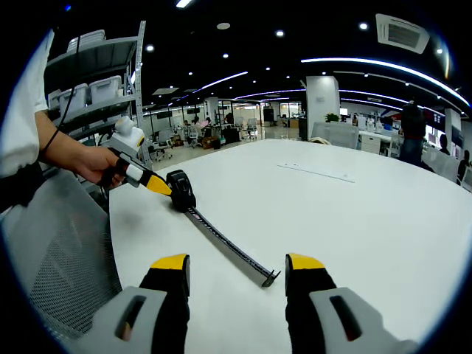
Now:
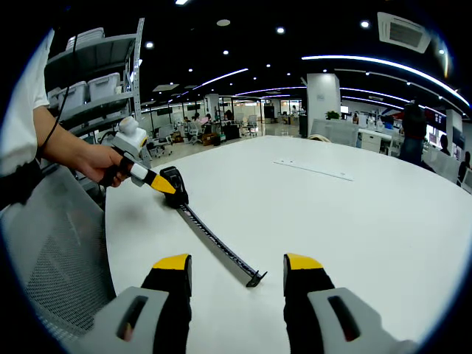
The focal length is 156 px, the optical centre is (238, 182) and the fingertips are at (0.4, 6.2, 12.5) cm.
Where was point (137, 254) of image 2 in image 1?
[144, 256]
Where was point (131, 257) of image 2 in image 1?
[139, 260]
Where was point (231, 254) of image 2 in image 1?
[244, 255]
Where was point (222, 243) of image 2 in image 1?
[234, 245]
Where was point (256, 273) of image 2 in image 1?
[271, 274]
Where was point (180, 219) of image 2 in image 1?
[188, 222]
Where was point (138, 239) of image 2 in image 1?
[145, 242]
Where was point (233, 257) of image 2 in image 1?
[246, 258]
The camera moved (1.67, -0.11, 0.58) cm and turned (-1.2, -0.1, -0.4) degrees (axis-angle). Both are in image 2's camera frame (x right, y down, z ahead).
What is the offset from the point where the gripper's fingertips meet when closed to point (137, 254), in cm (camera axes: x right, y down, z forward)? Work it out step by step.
In image 1: (144, 256)
Lens distortion: too large to triangulate
Depth by eye ≈ 20.5 cm
Right of the camera ≈ -17.2 cm
Down from the camera ≈ 12.2 cm
From the fingertips = (right, down, depth) - fingertips = (-17.2, 12.2, 20.5) - (0.4, 6.2, 12.5) = (-17.6, 6.0, 8.0) cm
Between the fingers? no
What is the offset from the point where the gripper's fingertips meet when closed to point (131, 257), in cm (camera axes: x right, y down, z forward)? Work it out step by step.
In image 1: (139, 260)
Lens distortion: too large to triangulate
Depth by eye ≈ 19.7 cm
Right of the camera ≈ -18.1 cm
Down from the camera ≈ 12.7 cm
From the fingertips = (right, down, depth) - fingertips = (-18.1, 12.7, 19.7) - (0.4, 6.2, 12.5) = (-18.5, 6.5, 7.2) cm
Between the fingers? no
